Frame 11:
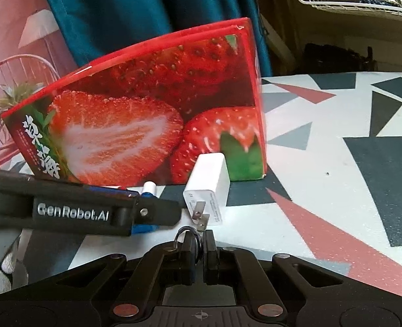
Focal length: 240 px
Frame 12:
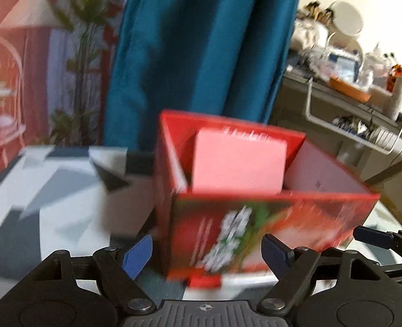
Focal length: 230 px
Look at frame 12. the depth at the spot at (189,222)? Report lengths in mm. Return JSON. {"result_mm": 196}
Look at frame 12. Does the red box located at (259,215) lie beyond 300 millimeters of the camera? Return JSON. {"result": false}
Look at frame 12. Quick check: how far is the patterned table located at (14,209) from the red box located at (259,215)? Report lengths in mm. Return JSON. {"result_mm": 357}
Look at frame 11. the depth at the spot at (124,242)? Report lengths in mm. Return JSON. {"result_mm": 190}
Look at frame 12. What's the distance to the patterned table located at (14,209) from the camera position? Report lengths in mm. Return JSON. {"result_mm": 261}
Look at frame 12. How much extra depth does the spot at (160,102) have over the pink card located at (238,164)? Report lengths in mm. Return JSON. {"result_mm": 62}
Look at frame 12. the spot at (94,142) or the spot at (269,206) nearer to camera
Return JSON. {"result": "spot at (269,206)"}
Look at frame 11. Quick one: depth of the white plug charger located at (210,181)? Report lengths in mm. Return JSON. {"result_mm": 171}
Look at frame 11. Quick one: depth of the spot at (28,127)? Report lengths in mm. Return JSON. {"result_mm": 234}
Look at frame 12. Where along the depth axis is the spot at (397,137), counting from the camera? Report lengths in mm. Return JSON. {"result_mm": 499}
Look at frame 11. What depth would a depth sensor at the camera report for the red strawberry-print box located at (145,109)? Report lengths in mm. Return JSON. {"result_mm": 193}
